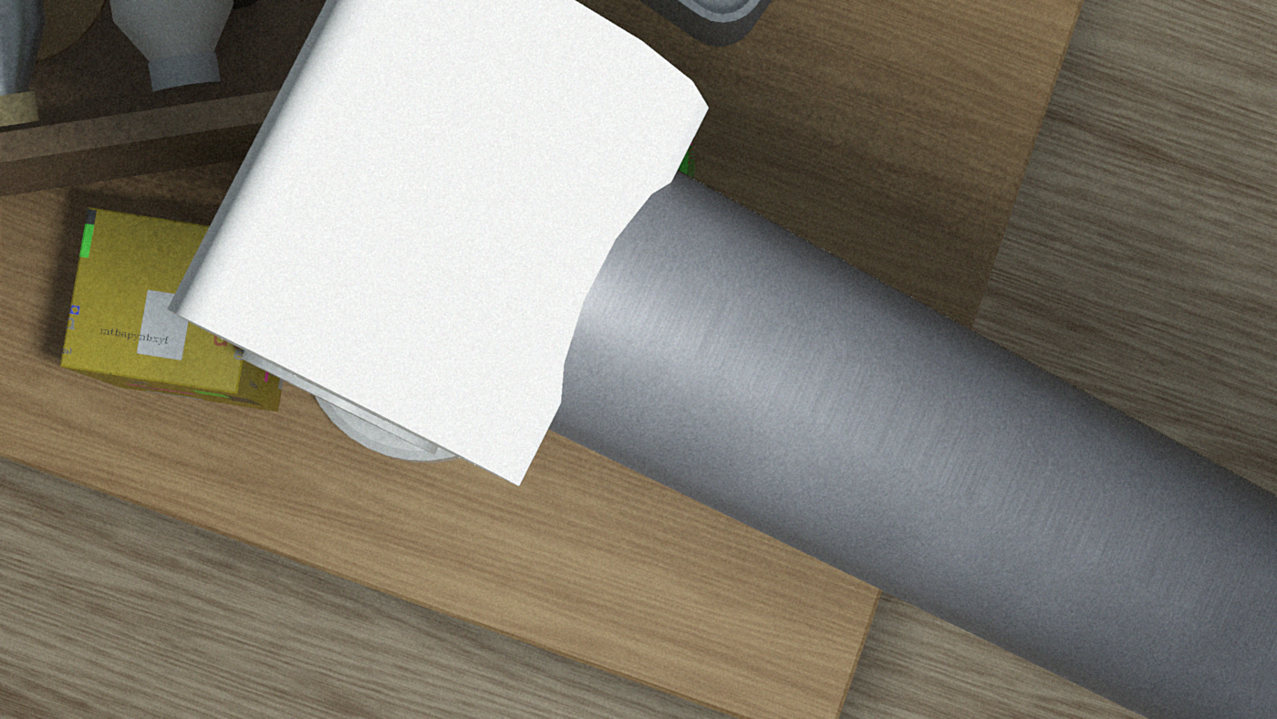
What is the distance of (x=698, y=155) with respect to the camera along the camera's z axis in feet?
3.590

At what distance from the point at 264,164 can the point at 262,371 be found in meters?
0.550

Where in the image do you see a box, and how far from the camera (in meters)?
[139, 323], 0.972 meters

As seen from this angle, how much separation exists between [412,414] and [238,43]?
0.664 meters

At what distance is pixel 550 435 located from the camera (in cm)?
108.3

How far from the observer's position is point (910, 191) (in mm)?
1093

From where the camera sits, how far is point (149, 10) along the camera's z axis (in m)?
1.028

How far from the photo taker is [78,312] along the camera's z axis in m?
0.972

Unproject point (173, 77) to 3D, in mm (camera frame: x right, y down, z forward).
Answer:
(-203, -123, 1041)

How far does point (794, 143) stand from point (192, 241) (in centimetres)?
28.6

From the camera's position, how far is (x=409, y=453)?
1048mm

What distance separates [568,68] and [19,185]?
659 mm

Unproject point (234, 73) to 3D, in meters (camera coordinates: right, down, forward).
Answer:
(-0.185, -0.131, 1.094)

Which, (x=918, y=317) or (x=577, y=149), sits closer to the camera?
(x=577, y=149)

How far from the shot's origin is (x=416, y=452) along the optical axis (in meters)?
1.048

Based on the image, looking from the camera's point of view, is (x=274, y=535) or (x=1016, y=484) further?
(x=274, y=535)

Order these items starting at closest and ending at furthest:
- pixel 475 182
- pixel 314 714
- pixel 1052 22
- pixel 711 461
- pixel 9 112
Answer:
pixel 475 182 → pixel 711 461 → pixel 9 112 → pixel 1052 22 → pixel 314 714

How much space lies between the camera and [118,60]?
1.094 metres
